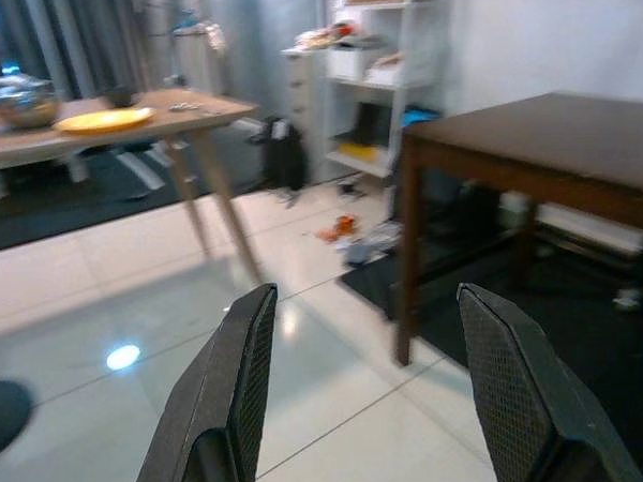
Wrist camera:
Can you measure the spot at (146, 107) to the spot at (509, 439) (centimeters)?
123.8 cm
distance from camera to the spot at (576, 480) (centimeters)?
6.7 cm
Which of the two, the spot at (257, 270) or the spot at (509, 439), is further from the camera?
the spot at (257, 270)
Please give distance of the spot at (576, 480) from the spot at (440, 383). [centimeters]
111.7 cm
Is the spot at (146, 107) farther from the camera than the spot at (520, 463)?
yes
